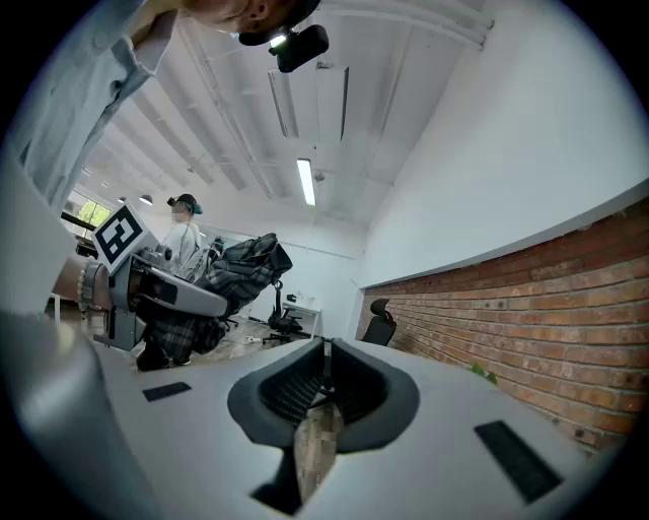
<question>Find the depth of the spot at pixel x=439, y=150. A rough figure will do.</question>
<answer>105 cm or so.</answer>
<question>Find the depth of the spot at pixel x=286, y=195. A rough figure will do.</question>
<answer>412 cm or so.</answer>
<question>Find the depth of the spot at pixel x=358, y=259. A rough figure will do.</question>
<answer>388 cm or so.</answer>
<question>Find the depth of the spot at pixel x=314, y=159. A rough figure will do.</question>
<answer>259 cm or so.</answer>
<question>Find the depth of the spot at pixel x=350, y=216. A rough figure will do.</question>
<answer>410 cm or so.</answer>
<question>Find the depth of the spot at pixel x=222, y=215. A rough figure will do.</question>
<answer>425 cm or so.</answer>
